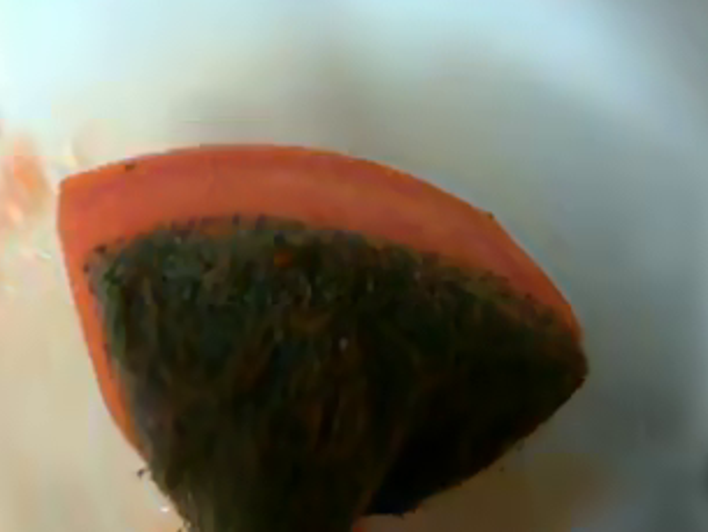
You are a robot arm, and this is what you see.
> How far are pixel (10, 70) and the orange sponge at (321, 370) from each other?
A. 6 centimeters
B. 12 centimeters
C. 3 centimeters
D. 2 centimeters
A.
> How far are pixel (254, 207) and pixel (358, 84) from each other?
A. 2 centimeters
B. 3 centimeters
B.
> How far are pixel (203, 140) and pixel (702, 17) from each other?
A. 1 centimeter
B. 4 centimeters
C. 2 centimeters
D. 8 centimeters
D.
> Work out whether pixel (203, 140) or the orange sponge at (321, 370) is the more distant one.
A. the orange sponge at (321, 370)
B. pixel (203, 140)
B.
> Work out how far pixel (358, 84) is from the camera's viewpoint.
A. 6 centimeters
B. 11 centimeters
B.
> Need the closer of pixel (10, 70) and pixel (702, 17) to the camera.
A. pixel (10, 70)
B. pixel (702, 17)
A.
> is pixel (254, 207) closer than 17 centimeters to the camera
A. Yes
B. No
A.
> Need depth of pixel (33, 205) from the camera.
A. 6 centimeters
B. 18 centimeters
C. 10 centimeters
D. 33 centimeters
C.
